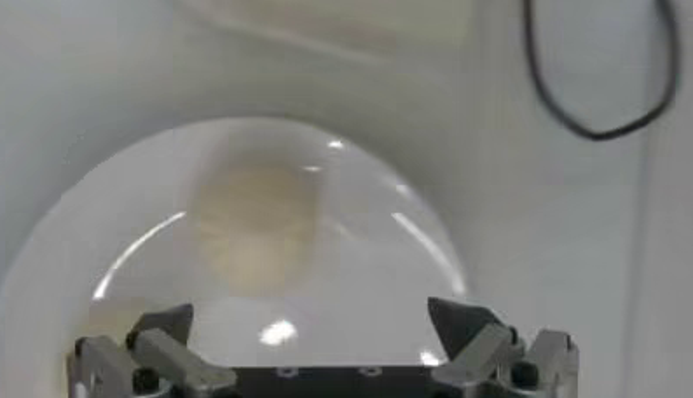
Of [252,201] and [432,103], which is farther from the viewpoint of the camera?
[432,103]

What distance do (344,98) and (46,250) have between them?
0.710ft

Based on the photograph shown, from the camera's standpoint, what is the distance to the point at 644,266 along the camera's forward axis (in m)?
0.495

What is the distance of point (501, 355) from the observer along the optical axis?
0.174 meters

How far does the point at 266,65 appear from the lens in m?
0.383

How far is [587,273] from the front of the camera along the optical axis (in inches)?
18.71

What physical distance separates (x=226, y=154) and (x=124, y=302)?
0.366 feet

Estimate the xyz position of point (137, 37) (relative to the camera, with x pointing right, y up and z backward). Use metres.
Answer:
(-0.134, 0.103, -0.354)

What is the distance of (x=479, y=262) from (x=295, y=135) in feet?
0.566

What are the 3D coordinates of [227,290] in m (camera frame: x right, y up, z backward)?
(-0.078, -0.060, -0.372)

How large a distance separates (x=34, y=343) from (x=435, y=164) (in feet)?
0.952

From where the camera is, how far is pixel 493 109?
444mm

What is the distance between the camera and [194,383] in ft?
0.481

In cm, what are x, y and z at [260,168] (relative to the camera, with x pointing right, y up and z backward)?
(-5.6, 2.0, -36.9)

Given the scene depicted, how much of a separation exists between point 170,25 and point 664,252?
42.9cm

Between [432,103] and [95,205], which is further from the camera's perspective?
[432,103]

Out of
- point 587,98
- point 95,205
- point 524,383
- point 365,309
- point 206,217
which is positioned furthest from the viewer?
point 587,98

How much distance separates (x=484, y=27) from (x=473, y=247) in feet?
0.541

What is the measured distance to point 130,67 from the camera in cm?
35.3

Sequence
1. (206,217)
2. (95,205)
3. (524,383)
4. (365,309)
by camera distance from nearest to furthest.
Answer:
(524,383), (95,205), (206,217), (365,309)

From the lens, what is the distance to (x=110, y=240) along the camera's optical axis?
33.9 cm

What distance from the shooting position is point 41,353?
325 mm
